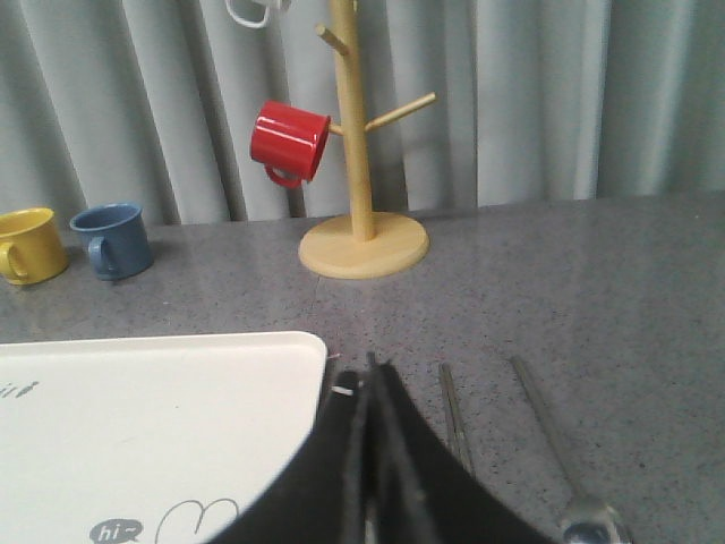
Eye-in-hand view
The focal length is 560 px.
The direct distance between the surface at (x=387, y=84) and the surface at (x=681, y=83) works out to 12.9 inches.
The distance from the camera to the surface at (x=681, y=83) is 24.8 inches.
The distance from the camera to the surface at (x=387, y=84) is 26.1 inches.
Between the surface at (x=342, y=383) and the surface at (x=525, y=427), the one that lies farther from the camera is the surface at (x=525, y=427).
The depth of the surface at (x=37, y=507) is 14.1 inches.
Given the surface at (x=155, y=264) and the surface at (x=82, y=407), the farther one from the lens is the surface at (x=155, y=264).
